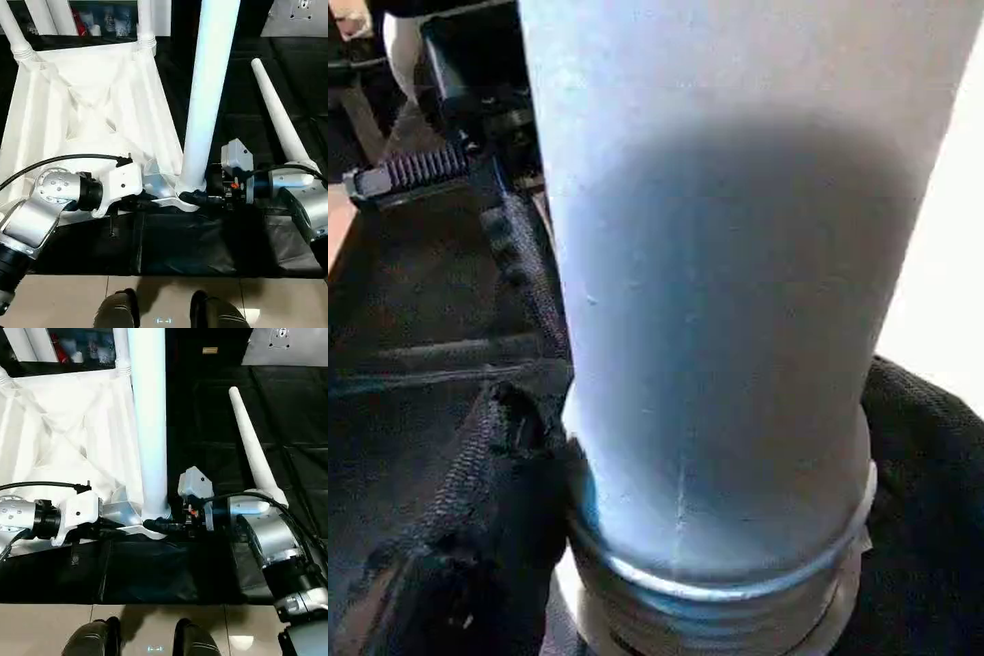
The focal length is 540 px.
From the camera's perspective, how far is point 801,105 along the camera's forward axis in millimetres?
41

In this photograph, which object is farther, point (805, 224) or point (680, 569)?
point (680, 569)

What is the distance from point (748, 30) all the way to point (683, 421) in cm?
3.9

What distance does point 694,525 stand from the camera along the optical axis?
7.1 centimetres

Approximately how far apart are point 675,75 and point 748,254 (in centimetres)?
1.6

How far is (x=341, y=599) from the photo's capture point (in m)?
0.16

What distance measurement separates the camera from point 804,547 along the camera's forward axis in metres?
0.08

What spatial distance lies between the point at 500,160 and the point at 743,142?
0.446ft

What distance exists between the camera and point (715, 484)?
66mm

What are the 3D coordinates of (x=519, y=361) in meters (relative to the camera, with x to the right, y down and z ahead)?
(-0.053, 0.013, 0.212)

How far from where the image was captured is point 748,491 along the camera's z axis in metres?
0.07

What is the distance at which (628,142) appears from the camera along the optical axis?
0.04 metres

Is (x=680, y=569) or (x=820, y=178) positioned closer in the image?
(x=820, y=178)

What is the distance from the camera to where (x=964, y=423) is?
0.244ft

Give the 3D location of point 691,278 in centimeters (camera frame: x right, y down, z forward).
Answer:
(0.3, -0.5, 5.0)

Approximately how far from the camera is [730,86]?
0.04m

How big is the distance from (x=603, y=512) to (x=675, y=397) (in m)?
0.03

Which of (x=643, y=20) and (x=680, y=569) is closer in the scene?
(x=643, y=20)

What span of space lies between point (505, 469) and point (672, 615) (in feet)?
0.12

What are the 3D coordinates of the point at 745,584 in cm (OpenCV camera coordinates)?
(1.3, 3.6, 7.5)
